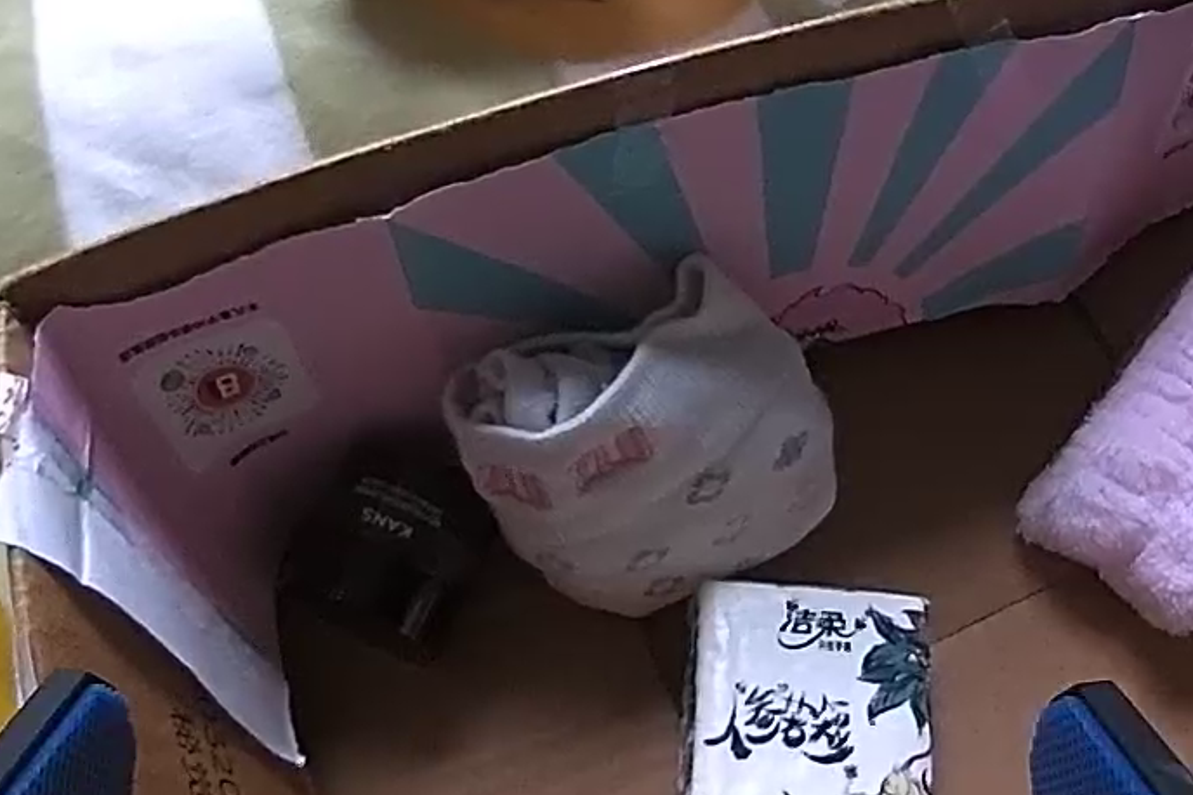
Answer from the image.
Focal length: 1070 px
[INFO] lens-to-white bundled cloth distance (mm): 188
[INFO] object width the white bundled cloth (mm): 66
